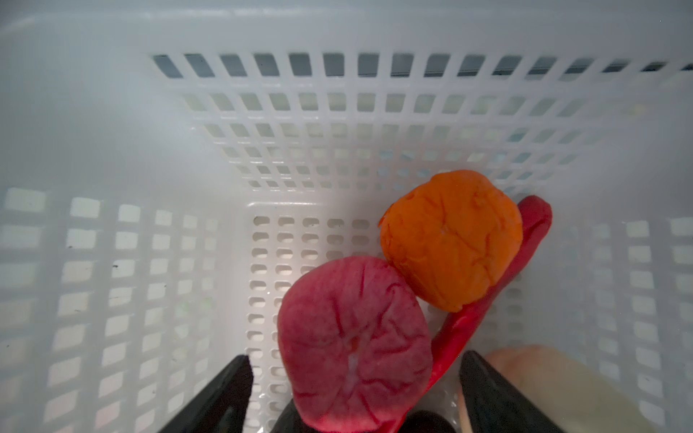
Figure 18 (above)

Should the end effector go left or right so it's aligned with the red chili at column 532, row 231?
Right

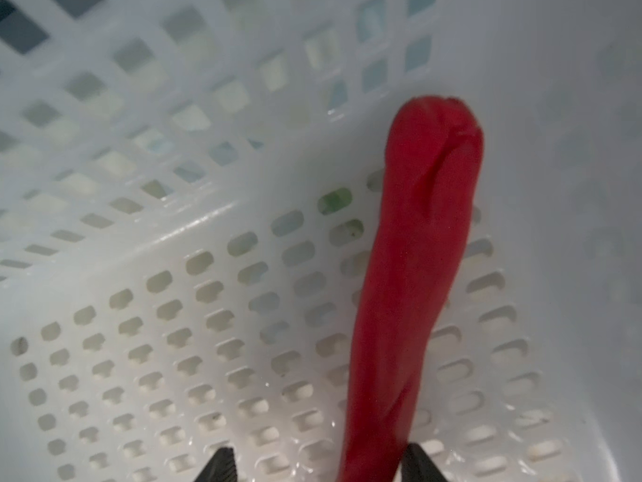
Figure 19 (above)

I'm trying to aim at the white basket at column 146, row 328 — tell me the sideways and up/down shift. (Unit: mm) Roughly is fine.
59mm left / 22mm up

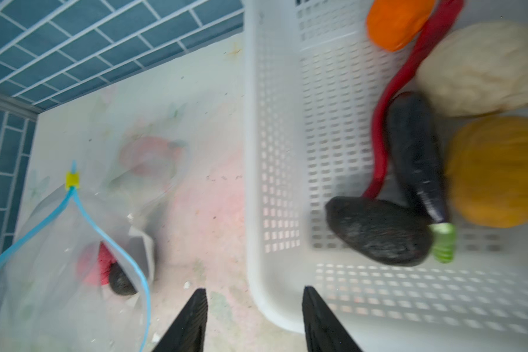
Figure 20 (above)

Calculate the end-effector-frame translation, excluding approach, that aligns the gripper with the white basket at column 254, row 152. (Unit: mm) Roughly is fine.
5mm right / 30mm up

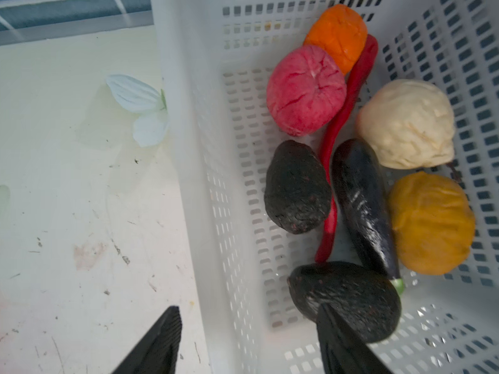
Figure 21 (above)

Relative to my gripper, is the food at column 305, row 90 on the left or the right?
Right

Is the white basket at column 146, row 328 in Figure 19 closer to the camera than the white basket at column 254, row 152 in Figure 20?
Yes

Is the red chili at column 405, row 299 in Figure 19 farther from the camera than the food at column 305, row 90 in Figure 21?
No

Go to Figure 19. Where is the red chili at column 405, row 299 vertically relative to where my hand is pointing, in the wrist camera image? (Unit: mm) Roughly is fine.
47mm up

